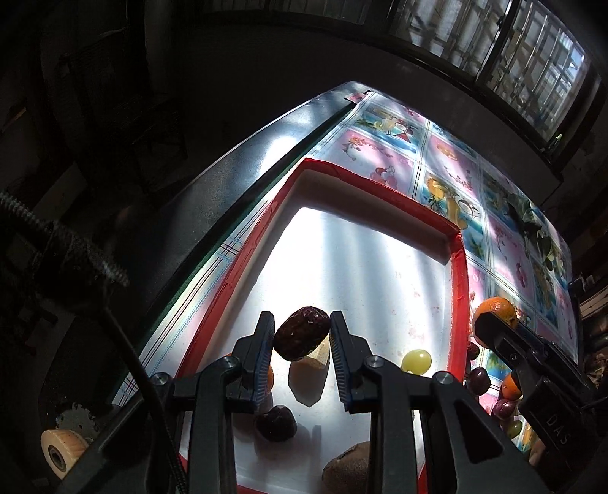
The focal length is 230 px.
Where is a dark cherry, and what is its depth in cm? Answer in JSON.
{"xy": [276, 422], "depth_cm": 11.8}
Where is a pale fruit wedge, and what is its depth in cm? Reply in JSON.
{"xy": [317, 357], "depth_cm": 14.1}
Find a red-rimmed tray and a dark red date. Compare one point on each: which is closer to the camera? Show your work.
Red-rimmed tray: at (380, 190), depth ≈ 23.5 cm
Dark red date: at (301, 338), depth ≈ 10.9 cm
Compare the depths: 10.9 < 23.5
Answer: dark red date
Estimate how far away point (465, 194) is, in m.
0.322
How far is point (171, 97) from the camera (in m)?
0.902
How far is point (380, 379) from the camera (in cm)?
7.0
